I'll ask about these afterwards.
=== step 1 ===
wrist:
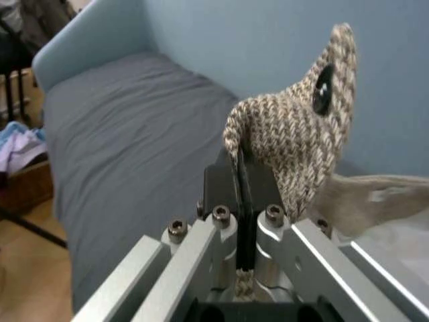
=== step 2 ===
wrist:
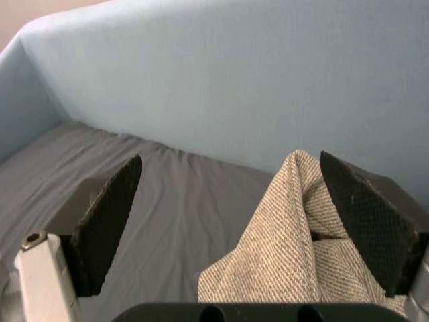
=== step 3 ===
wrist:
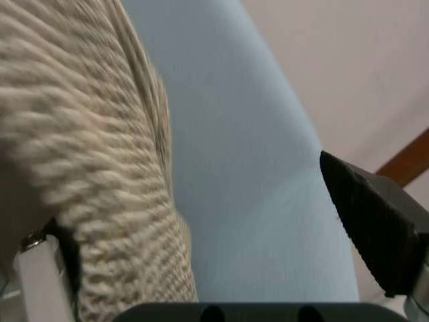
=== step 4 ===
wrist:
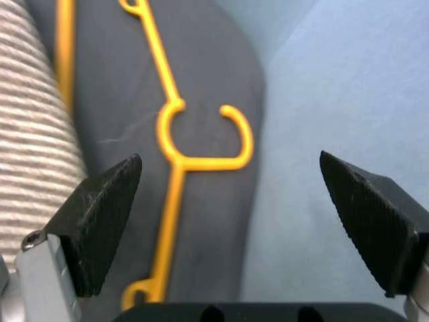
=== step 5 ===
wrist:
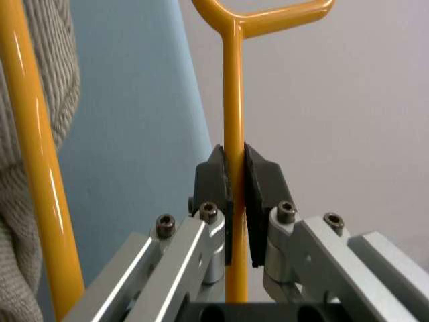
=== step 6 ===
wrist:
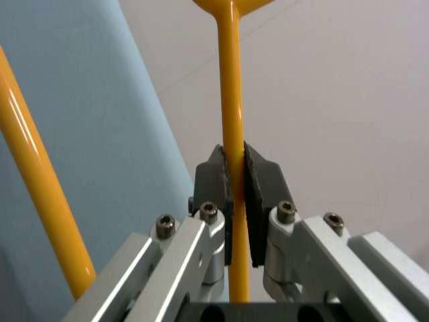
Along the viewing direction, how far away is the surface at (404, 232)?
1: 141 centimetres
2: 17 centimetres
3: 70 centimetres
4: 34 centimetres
3
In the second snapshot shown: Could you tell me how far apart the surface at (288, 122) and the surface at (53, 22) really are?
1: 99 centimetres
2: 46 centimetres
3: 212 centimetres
1
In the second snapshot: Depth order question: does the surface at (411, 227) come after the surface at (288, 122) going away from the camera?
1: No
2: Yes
1
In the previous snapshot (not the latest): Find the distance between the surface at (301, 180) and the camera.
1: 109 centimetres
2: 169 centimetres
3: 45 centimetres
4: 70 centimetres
4
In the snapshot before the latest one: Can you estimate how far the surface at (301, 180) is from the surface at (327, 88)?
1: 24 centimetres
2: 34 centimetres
1
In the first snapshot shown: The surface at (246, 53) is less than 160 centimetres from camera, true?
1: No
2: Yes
2
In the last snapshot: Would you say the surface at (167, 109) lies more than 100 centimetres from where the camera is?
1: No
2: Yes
1
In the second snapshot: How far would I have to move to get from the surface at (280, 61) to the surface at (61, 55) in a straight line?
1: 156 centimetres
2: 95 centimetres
2
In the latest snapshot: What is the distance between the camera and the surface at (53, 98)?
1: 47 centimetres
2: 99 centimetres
1
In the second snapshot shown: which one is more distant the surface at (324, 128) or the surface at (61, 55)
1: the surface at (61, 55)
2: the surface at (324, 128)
1
